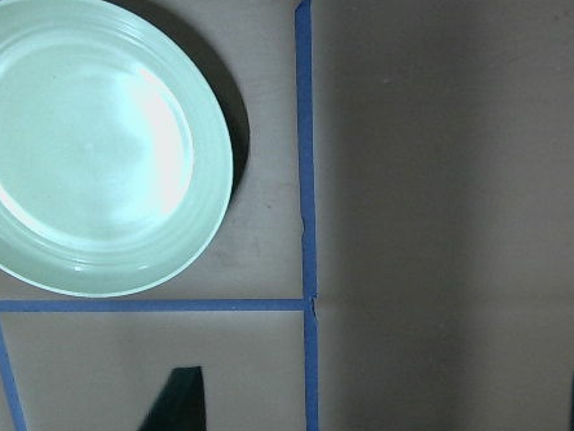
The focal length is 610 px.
Question: Tell me the distance between point [325, 175] and point [18, 225]. Report lengths in inches. No need to be exact. Write numbers in words.
Answer: eight inches

Question: Point [312, 209] is how far from the camera in inches? No need to be exact. Write numbers in words.
Answer: sixteen inches

Question: Determine whether point [329, 3] is located at a distance greater than 6.1 inches from the camera.
Answer: yes

Question: Tell me the distance between the camera and point [472, 202]. Report lengths in inches. No need to be exact. Write numbers in words.
Answer: sixteen inches

Question: how far point [563, 275] from point [472, 202]
Report lengths in inches. No need to be exact. Write numbers in words.
Answer: four inches

Question: From the camera, how far is point [18, 225] in inches? No need to be exact. Write numbers in words.
Answer: seventeen inches

